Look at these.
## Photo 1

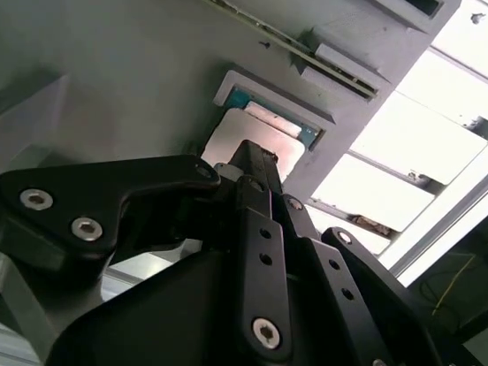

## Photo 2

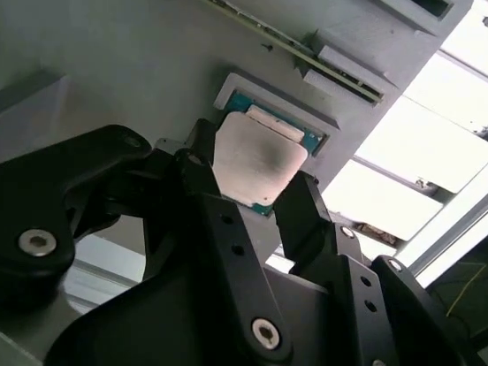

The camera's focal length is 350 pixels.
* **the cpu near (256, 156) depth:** 6.5 in
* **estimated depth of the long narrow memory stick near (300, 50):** 5.4 in
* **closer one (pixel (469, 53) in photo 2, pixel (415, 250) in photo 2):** Pixel (469, 53) in photo 2
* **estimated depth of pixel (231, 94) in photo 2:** 6.1 in
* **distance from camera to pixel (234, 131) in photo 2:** 6.3 in
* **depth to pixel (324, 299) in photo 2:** 3.6 in
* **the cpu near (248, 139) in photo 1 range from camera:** 6.6 in
